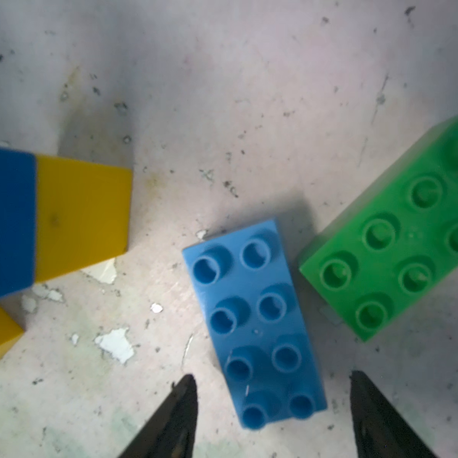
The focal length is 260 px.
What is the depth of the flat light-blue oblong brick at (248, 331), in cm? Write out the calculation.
Actual size ≈ 3.2 cm
Endpoints: (212, 343), (302, 314)
Size in the image = sqrt((302 - 212)^2 + (343 - 314)^2) = 95 px
Depth = focal length * actual size / size in the image = 260 * 3.2 / 95 = 8.8 cm
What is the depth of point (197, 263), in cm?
8.2
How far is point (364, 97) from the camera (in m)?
0.092
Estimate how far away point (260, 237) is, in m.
0.080
